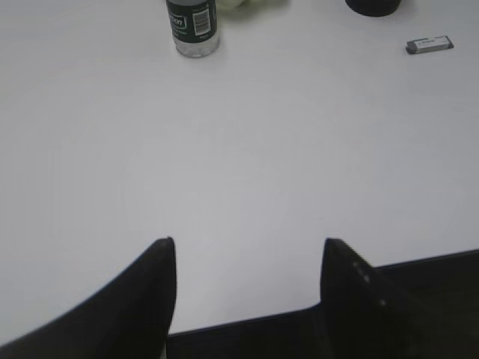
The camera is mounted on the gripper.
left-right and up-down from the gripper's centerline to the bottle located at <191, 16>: left by 61mm, then up by 86mm
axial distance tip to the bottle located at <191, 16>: 348mm
